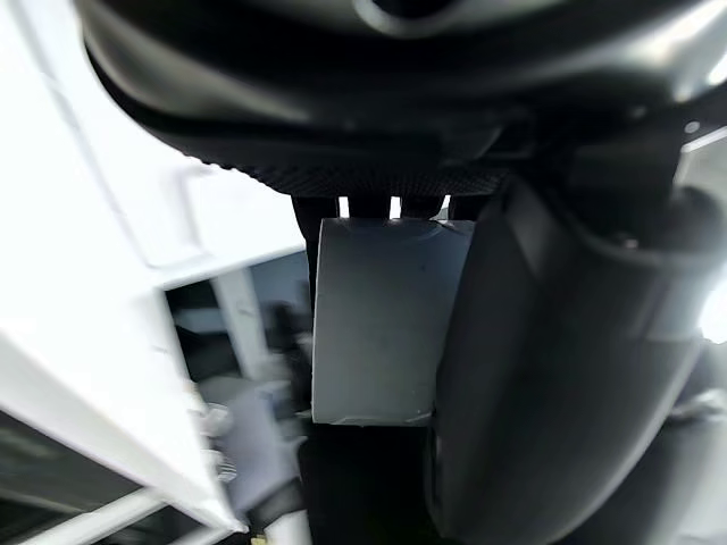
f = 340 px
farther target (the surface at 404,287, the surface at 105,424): surface at 105,424
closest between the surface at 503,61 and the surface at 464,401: surface at 503,61
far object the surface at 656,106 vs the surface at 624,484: surface at 624,484
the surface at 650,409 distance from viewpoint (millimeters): 50
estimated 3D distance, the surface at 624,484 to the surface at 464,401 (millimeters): 36
